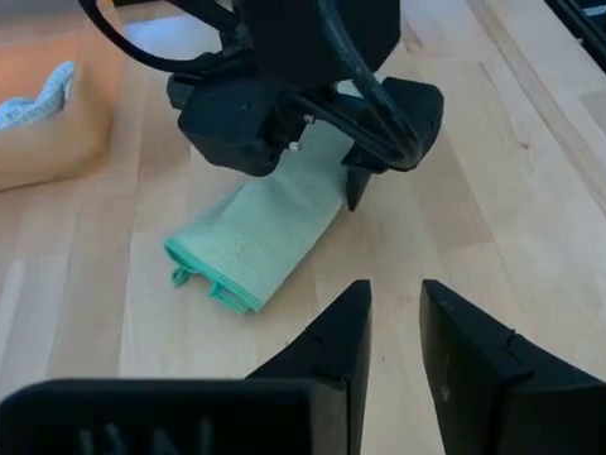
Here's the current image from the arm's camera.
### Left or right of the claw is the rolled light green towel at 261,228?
For the rolled light green towel at 261,228, it's left.

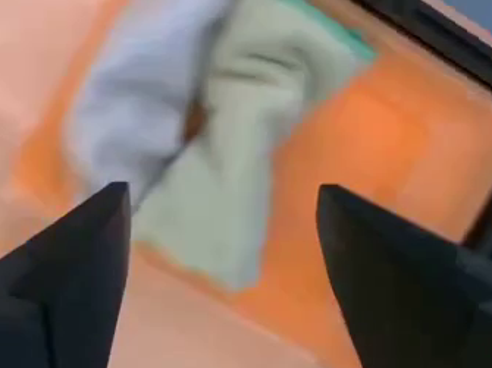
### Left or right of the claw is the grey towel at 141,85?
For the grey towel at 141,85, it's left.

